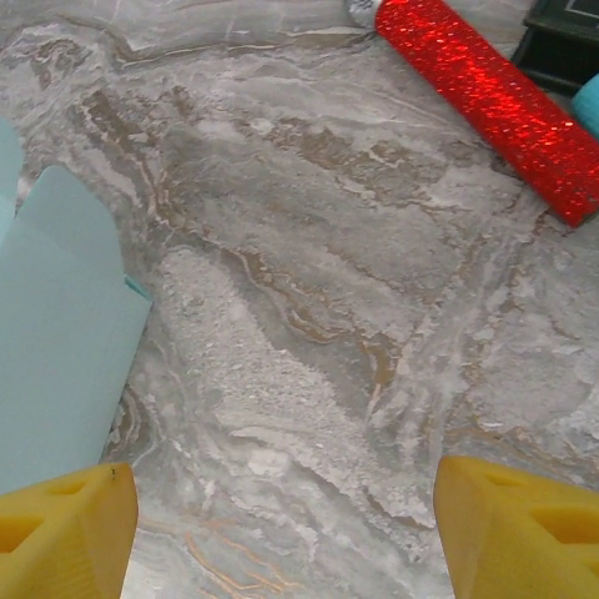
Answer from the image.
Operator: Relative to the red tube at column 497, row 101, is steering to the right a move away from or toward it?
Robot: toward
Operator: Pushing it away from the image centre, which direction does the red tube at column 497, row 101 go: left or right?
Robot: right
